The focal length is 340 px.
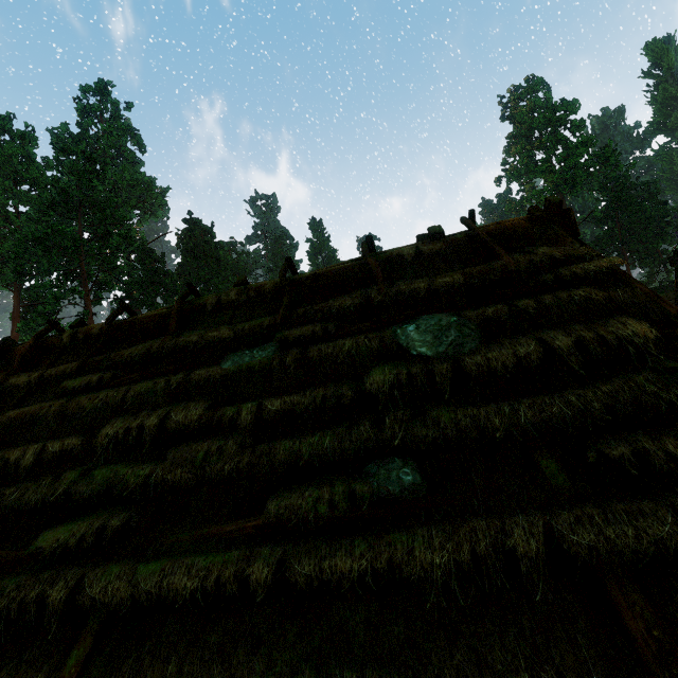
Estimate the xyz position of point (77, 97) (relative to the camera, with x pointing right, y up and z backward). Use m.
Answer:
(-46.12, 42.57, -59.88)

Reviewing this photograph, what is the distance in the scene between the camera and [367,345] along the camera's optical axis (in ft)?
15.1

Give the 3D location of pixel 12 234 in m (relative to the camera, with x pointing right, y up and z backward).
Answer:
(-45.85, 14.64, -47.56)

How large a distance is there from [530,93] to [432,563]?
8676 cm

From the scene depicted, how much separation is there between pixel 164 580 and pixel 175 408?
7.17ft

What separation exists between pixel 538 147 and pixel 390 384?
81863 millimetres

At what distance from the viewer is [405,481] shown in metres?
3.02

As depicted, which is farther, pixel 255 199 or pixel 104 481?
pixel 255 199

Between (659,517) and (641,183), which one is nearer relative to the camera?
(659,517)

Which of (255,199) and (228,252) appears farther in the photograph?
(255,199)

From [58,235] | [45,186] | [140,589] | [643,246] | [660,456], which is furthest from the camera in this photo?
[643,246]

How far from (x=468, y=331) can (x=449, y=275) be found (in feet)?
4.80

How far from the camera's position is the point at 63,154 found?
130 feet

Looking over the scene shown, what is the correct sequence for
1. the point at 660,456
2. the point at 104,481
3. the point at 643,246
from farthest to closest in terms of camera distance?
the point at 643,246 → the point at 104,481 → the point at 660,456

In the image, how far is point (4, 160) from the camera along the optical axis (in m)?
46.8

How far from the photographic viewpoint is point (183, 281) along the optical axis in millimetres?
47188

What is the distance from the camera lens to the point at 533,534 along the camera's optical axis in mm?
2439

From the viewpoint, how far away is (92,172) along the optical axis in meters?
41.3

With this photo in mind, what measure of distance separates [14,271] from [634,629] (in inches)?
1988

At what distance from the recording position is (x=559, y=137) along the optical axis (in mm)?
59594

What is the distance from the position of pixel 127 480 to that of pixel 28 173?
6513cm

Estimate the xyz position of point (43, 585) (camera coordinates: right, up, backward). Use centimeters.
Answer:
(-274, -228, -314)

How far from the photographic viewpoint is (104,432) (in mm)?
4617
